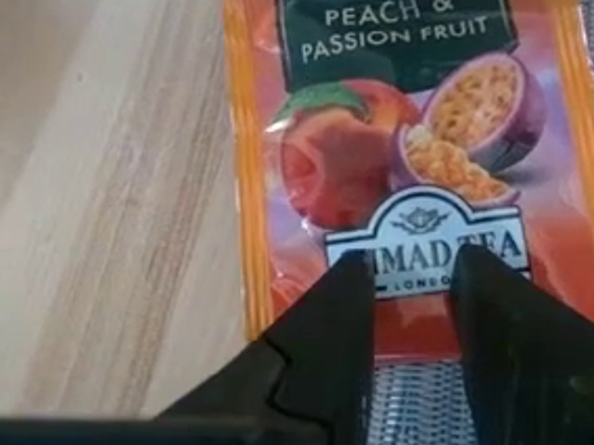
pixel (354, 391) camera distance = 7.7 centimeters
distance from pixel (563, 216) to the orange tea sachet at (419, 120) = 2.7 centimeters
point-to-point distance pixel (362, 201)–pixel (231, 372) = 4.5 centimeters
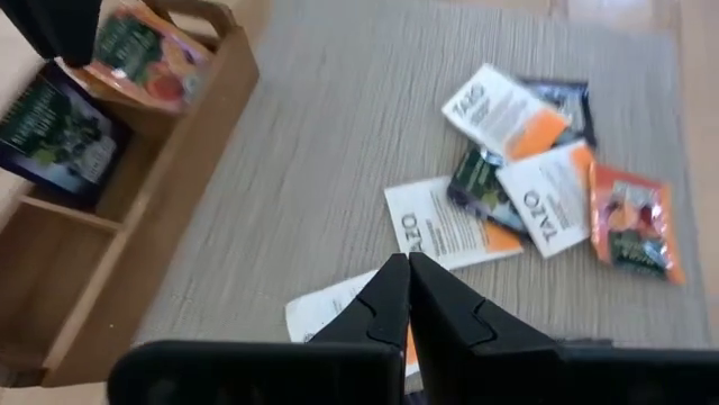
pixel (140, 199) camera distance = 20.4 centimeters
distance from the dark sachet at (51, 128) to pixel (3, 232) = 6.3 centimeters
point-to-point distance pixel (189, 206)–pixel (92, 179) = 6.5 centimeters
